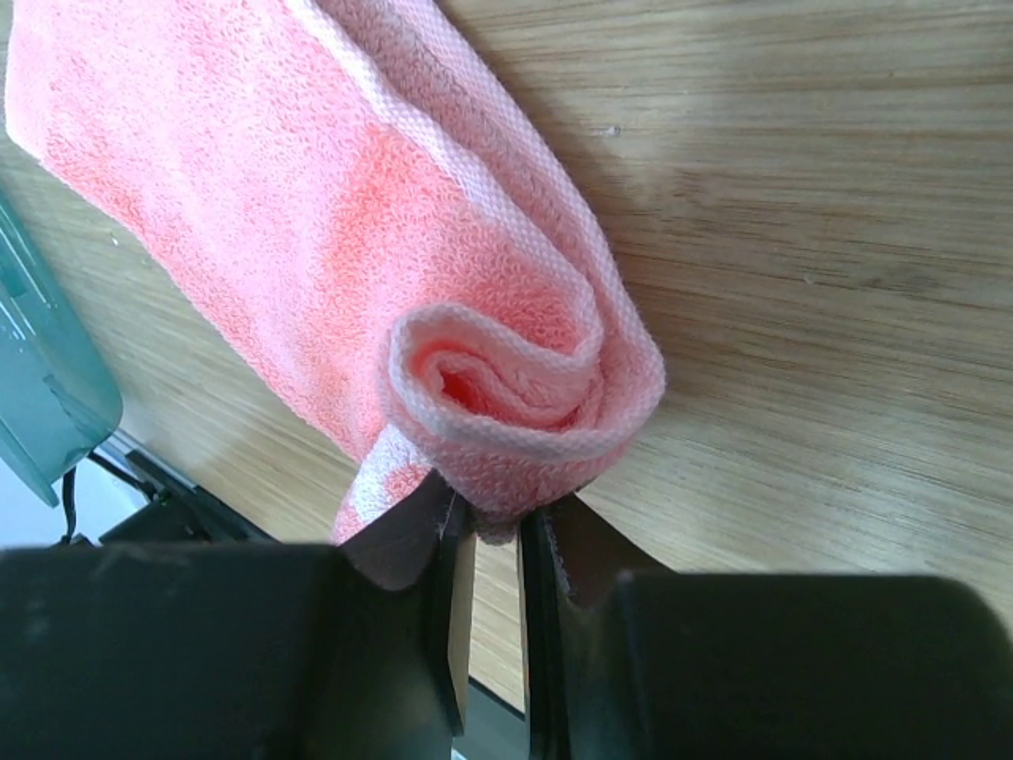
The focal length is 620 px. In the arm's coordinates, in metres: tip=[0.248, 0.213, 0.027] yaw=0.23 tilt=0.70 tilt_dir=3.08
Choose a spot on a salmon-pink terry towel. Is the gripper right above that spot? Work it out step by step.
Salmon-pink terry towel: pixel (322, 162)
Going straight down, the gripper lands at: (540, 416)
Gap right in the picture ≈ -0.045 m
Gap up in the picture ≈ 0.061 m
Picture right, in the arm's axes = (cos(yaw), sin(yaw)) = (cos(0.23), sin(0.23)) = (0.974, 0.228)
Picture up, in the arm's axes = (-sin(yaw), cos(yaw)) = (-0.228, 0.974)
Move = gap right * picture right + gap up * picture up = -0.045 * (0.974, 0.228) + 0.061 * (-0.228, 0.974) = (-0.058, 0.049) m
Target = tip + move = (0.248, 0.213) + (-0.058, 0.049) = (0.190, 0.262) m
Distance to move = sqrt((-0.058)^2 + 0.049^2) = 0.076 m
Lined up (within 0.02 m)? 0.076 >= 0.02, so no
